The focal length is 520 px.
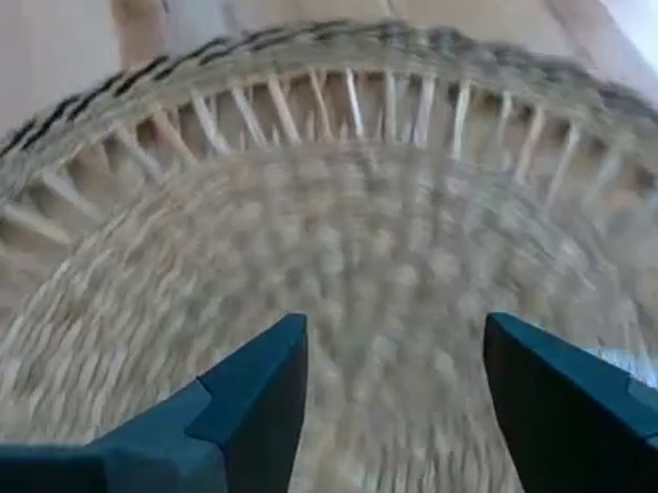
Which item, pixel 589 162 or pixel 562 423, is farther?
pixel 589 162

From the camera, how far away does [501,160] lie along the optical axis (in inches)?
7.97

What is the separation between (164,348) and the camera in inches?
7.28

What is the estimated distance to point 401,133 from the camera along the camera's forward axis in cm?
21.3

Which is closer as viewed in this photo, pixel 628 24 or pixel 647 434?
pixel 647 434

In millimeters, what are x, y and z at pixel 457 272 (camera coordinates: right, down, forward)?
(46, 9, 183)

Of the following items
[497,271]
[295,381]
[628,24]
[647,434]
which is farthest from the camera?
[628,24]

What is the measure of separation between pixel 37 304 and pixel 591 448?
0.625 ft

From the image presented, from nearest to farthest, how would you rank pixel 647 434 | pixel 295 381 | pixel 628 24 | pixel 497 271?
1. pixel 647 434
2. pixel 295 381
3. pixel 497 271
4. pixel 628 24

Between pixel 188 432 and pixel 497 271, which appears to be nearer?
pixel 188 432

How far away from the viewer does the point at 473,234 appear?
18.9 cm

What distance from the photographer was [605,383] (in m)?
0.07

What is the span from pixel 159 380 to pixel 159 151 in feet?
0.31

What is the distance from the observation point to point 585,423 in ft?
0.22

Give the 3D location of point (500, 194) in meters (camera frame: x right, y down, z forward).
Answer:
(0.065, -0.020, 0.195)

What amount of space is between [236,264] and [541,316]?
11.0 cm

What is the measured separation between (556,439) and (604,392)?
0.01 m

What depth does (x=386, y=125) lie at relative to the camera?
0.21 m

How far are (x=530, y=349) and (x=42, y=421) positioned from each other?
0.539 ft

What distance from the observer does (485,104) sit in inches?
8.55

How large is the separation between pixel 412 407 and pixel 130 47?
0.21 m

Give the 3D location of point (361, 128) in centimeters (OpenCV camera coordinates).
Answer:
(1.3, -4.8, 21.5)

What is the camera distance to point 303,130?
0.22 meters
